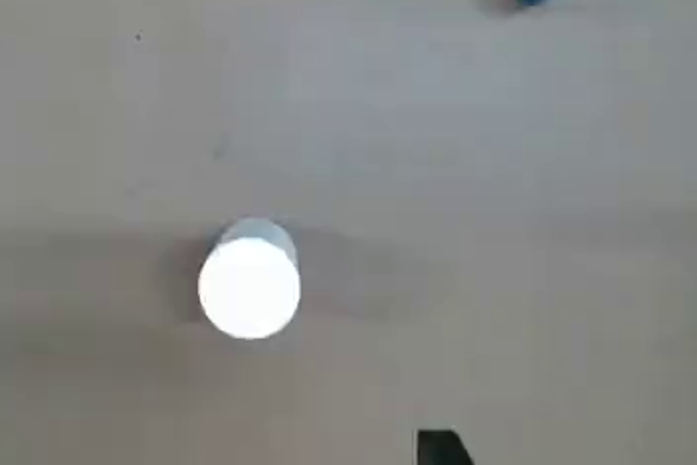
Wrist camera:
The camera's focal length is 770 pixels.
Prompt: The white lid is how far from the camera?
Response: 0.430 m

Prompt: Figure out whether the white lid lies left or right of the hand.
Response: right

